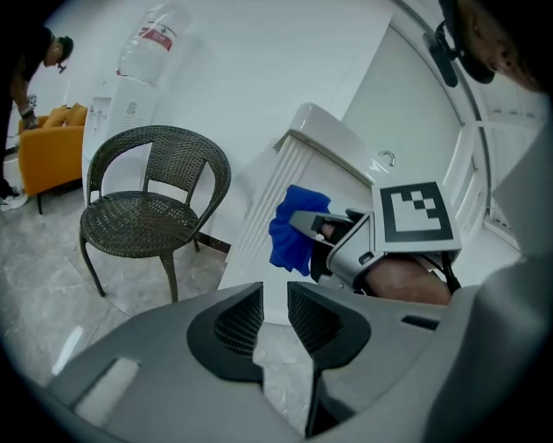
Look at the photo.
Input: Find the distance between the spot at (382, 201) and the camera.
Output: about 9.0 cm
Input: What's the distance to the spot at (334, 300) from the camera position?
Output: about 6.6 cm
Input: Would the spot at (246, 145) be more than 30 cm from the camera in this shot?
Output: yep
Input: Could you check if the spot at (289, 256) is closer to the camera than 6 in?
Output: nope
